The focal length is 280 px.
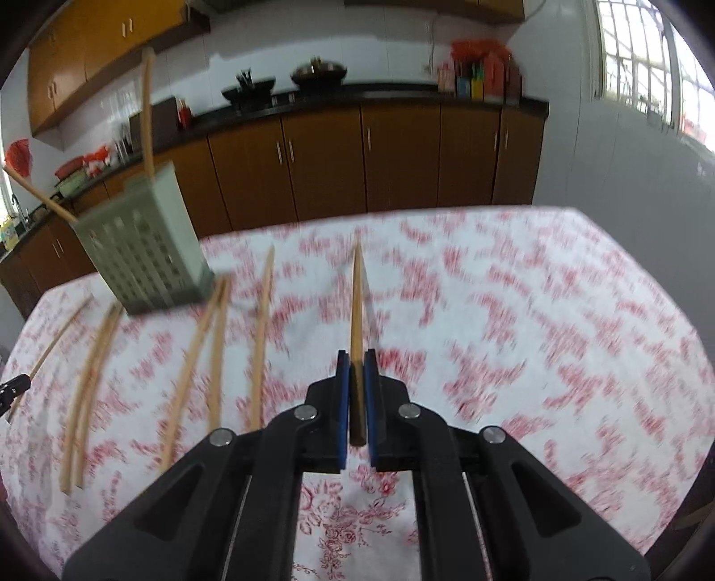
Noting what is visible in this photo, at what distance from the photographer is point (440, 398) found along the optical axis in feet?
0.574

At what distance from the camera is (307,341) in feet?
0.728

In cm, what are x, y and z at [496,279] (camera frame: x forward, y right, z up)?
(26.8, 15.0, 1.4)

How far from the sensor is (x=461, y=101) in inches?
42.70

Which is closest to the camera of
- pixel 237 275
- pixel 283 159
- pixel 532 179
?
pixel 237 275

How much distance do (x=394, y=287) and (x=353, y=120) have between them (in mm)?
1170

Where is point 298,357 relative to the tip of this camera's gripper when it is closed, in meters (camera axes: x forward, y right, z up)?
(0.081, -0.047, -0.015)

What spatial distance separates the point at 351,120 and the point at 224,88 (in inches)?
38.49

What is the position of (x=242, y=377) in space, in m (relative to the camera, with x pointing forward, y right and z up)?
(0.196, -0.090, -0.068)

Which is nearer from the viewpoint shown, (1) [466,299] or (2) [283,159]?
(1) [466,299]

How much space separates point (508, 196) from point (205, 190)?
178.2cm

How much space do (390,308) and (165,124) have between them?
2.009 m

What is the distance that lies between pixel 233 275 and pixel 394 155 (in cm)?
121.8

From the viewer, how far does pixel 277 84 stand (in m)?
1.310

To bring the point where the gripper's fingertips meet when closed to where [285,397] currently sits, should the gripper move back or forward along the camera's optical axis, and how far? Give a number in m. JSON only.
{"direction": "forward", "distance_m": 0.054}

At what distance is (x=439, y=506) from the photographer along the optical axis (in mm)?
40

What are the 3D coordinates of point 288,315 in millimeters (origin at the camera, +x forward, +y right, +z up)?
(246, -62, -21)

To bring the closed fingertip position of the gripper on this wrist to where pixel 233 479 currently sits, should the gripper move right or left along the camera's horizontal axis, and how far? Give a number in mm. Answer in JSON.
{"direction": "left", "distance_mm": 31}

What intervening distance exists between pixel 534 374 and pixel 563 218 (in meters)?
0.371

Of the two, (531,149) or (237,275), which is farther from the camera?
(531,149)

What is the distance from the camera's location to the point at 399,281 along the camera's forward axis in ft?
0.893

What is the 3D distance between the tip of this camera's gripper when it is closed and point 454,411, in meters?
0.087

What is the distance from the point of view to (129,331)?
23.5 centimetres

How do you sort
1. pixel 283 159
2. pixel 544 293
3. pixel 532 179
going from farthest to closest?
pixel 532 179
pixel 283 159
pixel 544 293

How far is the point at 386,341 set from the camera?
0.712 feet

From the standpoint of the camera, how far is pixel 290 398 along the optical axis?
182mm

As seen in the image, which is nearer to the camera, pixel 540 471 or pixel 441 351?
pixel 540 471
